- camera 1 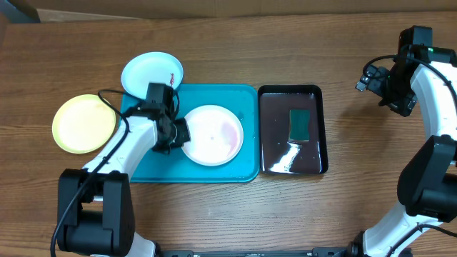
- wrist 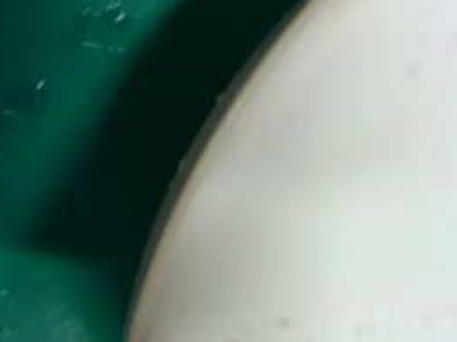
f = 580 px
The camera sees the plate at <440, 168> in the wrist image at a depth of 120 millimeters.
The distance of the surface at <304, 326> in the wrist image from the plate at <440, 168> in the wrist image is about 40 millimeters.
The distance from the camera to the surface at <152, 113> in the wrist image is 107 millimeters.
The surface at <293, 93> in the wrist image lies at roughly 103 millimeters from the camera.
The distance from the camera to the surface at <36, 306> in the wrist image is 111 millimeters.
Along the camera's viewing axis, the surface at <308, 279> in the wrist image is 113 millimeters out.
